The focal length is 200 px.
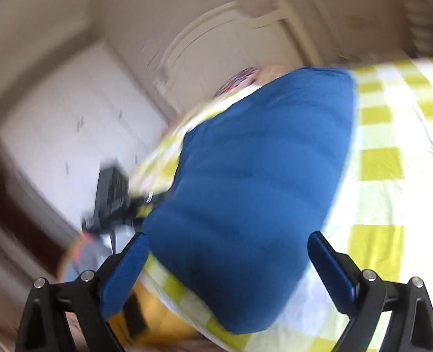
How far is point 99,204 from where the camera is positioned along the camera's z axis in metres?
0.267

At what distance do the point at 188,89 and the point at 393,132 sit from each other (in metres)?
1.756

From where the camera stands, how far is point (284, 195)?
0.165 meters

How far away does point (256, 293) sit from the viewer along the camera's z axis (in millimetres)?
130

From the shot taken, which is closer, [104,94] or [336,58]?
[336,58]

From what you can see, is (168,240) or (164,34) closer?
(168,240)

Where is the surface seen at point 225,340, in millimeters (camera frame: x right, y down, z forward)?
(7, 165, 151)

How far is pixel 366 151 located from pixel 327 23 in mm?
1042

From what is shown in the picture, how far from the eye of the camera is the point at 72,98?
1661mm

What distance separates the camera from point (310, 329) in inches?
4.56

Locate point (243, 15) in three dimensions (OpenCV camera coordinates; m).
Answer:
(0.147, -1.007, 0.941)

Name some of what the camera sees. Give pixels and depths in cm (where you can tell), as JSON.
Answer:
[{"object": "jacket", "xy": [255, 166]}, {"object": "white headboard", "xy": [229, 31], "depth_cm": 107.1}, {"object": "checked sheet", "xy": [406, 160]}, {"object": "white cabinet", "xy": [68, 128], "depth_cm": 166.8}]

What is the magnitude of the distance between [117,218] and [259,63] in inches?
50.23

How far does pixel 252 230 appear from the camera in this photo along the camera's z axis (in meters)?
0.155

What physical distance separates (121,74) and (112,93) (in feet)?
0.904

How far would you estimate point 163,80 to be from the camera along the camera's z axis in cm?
176.4

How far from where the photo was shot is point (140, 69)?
185.4cm

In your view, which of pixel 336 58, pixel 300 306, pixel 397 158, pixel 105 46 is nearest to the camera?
pixel 300 306
